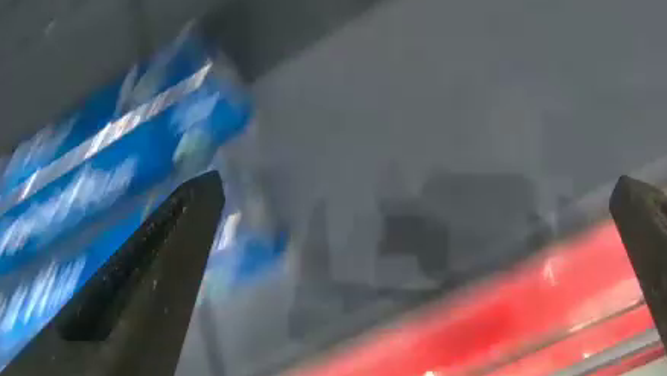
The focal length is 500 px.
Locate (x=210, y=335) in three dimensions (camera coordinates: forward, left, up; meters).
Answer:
(0.234, 0.057, -0.069)

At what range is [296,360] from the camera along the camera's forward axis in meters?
0.21

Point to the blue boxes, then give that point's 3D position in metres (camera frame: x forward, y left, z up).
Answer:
(72, 181), at (0.254, 0.126, 0.003)

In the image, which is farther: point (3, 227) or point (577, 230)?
point (3, 227)

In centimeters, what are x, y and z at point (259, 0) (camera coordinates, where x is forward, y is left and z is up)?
(30.6, 4.3, 11.0)

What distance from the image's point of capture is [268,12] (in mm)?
299

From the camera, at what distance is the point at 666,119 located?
181 millimetres

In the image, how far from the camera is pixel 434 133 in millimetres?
222

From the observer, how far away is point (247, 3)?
309 mm

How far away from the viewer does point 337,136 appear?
0.24 m

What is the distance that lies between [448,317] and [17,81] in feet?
1.13

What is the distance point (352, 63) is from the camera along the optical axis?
258 mm

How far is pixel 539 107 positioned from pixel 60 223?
0.788ft

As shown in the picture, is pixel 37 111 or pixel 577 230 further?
pixel 37 111

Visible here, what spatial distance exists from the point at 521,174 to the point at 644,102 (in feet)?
0.18

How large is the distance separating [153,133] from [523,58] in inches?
6.83

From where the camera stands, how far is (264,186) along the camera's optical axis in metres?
0.25
